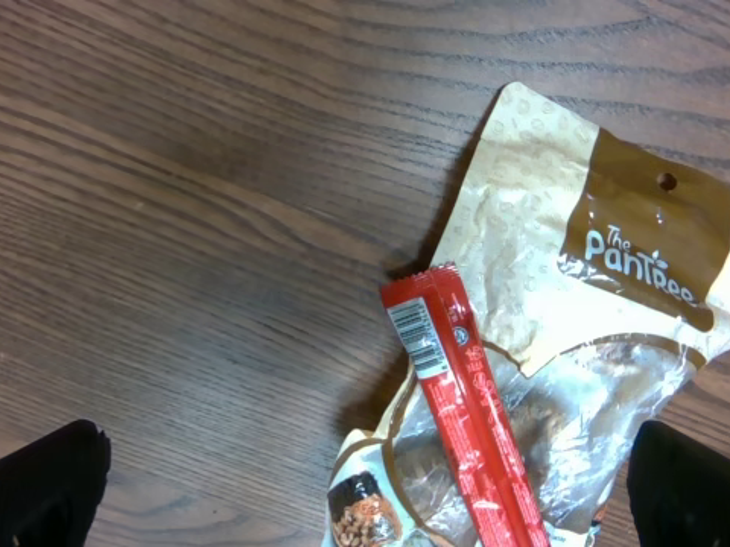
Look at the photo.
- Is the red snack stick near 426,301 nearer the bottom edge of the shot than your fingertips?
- no
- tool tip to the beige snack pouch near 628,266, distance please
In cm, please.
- about 15.0 cm
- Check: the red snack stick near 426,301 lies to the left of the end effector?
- no
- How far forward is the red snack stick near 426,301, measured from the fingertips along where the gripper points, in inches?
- about 4.1 in
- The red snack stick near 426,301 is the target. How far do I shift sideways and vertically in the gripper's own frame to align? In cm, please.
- 2.8 cm to the right, 2.6 cm down
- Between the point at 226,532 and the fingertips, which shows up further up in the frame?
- the fingertips
